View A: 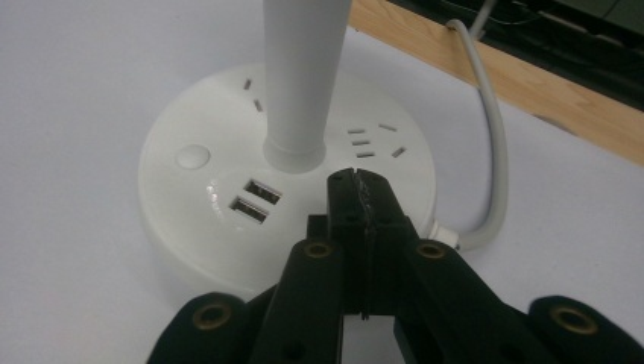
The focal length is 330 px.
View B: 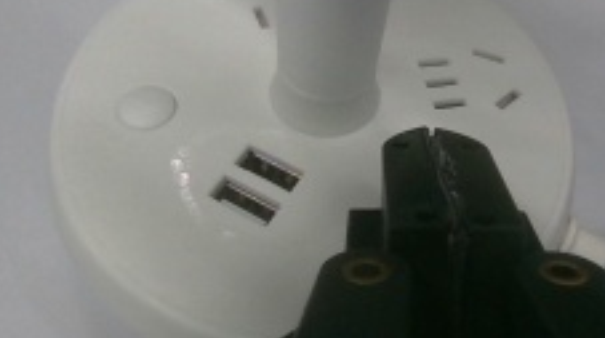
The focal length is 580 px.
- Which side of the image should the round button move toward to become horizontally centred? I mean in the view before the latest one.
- Right
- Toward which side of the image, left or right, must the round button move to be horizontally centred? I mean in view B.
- Right
